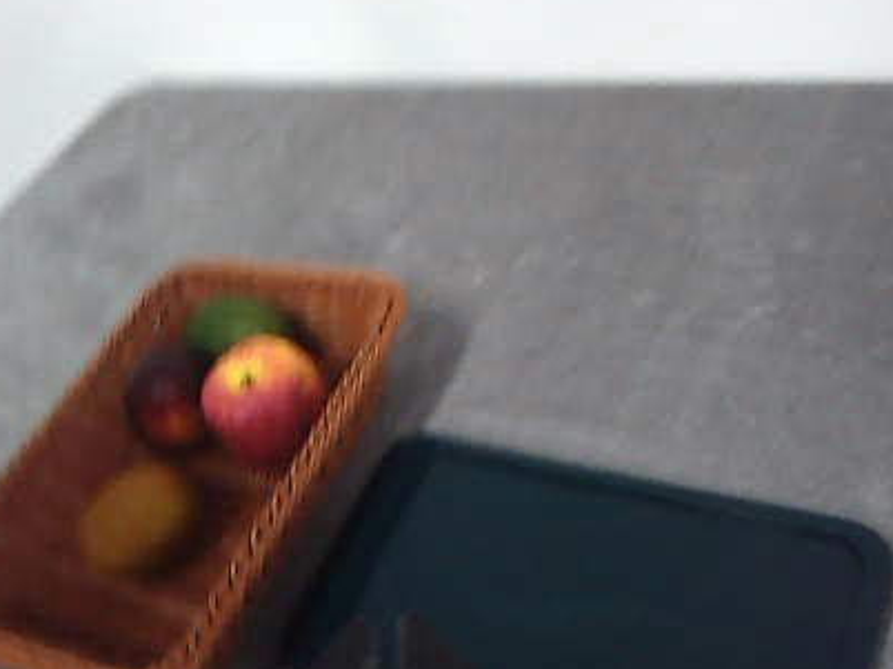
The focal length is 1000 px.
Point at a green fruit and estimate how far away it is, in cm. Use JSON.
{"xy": [236, 321], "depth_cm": 61.1}
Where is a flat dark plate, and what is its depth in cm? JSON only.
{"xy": [609, 634], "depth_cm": 47.2}
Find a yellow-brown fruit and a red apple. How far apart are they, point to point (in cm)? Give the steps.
Yellow-brown fruit: pixel (136, 518), depth ~ 55.8 cm
Red apple: pixel (258, 392), depth ~ 55.0 cm
Gap in the image plane ~ 9.8 cm
Depth gap = 55.8 - 55.0 = 0.8 cm
Straight-line distance = sqrt(gap in the image plane**2 + depth gap**2) = sqrt(9.8**2 + 0.8**2) = 9.8 cm
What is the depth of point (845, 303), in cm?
56.4
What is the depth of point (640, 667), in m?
0.457
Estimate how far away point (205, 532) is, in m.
0.582
